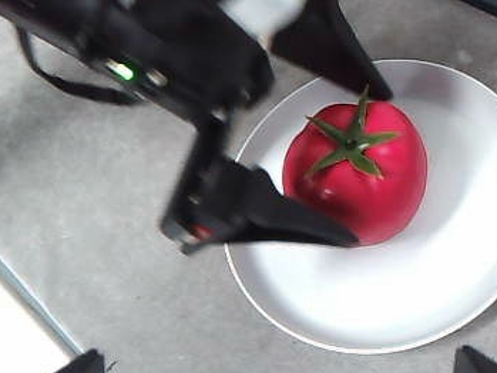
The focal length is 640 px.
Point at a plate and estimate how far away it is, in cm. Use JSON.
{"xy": [466, 261], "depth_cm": 35.1}
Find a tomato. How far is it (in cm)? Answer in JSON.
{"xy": [355, 175], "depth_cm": 32.4}
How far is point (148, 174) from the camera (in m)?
0.455
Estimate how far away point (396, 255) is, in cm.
36.7
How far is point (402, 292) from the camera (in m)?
0.357
